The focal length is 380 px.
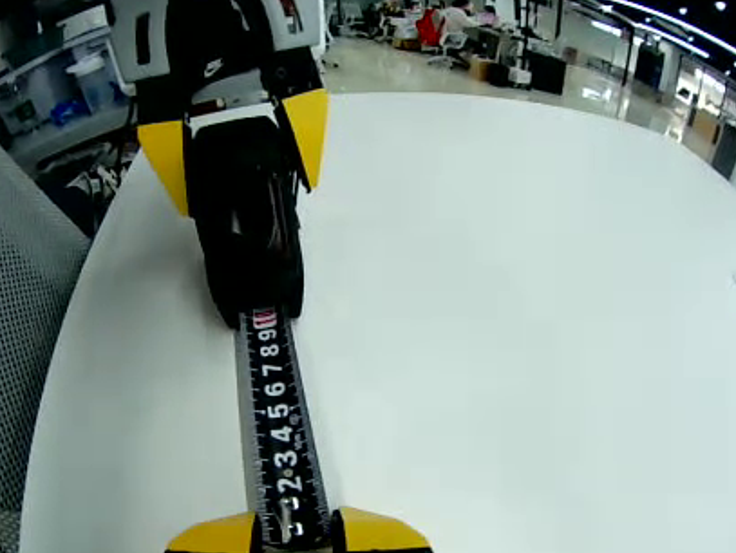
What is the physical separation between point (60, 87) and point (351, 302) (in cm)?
129.8

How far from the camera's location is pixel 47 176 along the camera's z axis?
1067mm

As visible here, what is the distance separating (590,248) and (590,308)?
0.068m

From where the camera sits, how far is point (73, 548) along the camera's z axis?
85 mm

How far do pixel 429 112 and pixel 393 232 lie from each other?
0.919 feet

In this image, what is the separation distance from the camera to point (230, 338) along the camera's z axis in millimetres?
172

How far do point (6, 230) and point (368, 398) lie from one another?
254 mm

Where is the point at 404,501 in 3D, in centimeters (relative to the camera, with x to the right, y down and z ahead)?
(1.6, 7.9, 12.0)

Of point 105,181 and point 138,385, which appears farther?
point 105,181

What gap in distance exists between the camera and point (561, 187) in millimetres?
323

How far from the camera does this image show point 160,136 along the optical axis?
0.477 ft

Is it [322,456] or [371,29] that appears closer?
[322,456]

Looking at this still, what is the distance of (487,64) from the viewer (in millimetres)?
3691

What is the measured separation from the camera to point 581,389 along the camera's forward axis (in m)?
0.160

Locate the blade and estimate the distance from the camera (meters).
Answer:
(279, 411), 0.132 meters

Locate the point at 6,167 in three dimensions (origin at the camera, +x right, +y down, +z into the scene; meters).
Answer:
(-0.241, -0.091, 0.168)

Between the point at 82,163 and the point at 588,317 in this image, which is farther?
the point at 82,163

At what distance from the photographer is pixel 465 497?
0.121m
